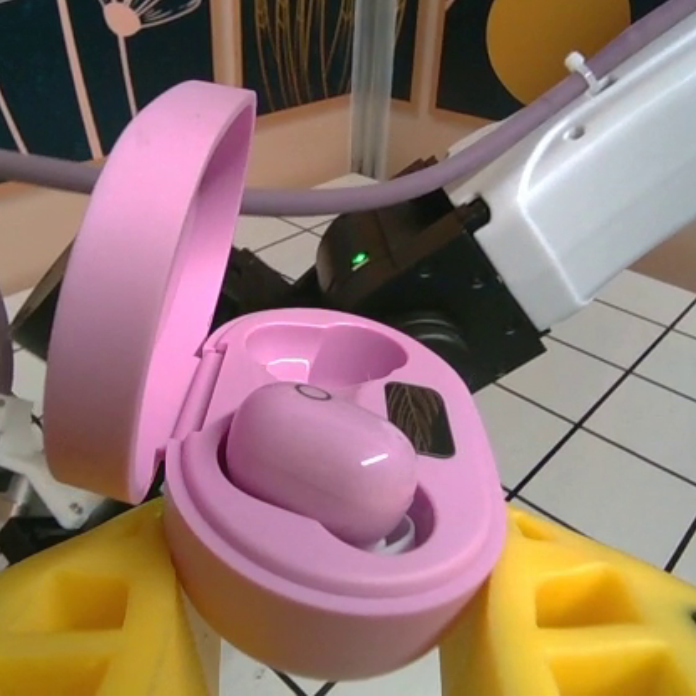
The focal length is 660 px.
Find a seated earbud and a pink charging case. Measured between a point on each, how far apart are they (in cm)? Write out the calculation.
Seated earbud: at (308, 452), depth ≈ 6.8 cm
Pink charging case: at (332, 616), depth ≈ 6.1 cm
Difference across the image ≈ 1.4 cm
Depth difference = 6.8 − 6.1 = 0.7 cm
Straight-line distance = √(difference across the image² + depth difference²) = √(1.4² + 0.7²) = 1.6 cm
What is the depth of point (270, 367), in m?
0.103
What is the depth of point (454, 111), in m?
0.907
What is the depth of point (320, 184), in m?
0.986
